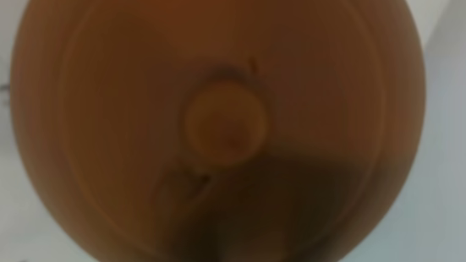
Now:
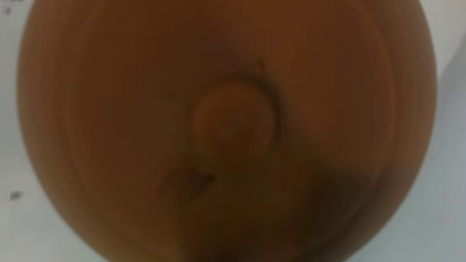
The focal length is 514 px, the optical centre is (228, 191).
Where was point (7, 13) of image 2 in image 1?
[2, 104]
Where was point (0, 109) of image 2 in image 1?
[0, 191]
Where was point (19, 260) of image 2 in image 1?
out of view
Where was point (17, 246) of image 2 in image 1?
out of view
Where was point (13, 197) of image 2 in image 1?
out of view
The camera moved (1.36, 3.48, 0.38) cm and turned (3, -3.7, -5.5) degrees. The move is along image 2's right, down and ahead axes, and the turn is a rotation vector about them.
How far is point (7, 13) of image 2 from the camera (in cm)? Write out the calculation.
Match in image 1: (2, 104)
Lens distortion: small
Corrected for the turn = (2, 104) rotated by (-3, 3.7, 5.5) degrees = (50, 114)
Shift in y = 114 − 13 = 101 px
Pixels from centre = 114 − 191 = -77 px
Depth = (focal length × move down − pixels from centre × move ahead) ÷ shift = (514 × 3.48 − (-77) × 0.38) ÷ 101 = (1788.72 − (-29.26)) ÷ 101 = 1817.98 ÷ 101 = 18.0 cm
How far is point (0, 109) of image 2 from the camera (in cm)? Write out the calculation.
Match in image 1: (0, 191)
Lens distortion: small
Corrected for the turn = (0, 191) rotated by (-3, 3.7, 5.5) degrees = (38, 198)
Shift in y = 198 − 109 = 89 px
Pixels from centre = 198 − 191 = 7 px
Depth = (focal length × move down − pixels from centre × move ahead) ÷ shift = (514 × 3.48 − 7 × 0.38) ÷ 89 = (1788.72 − 2.66) ÷ 89 = 1786.06 ÷ 89 = 20.1 cm
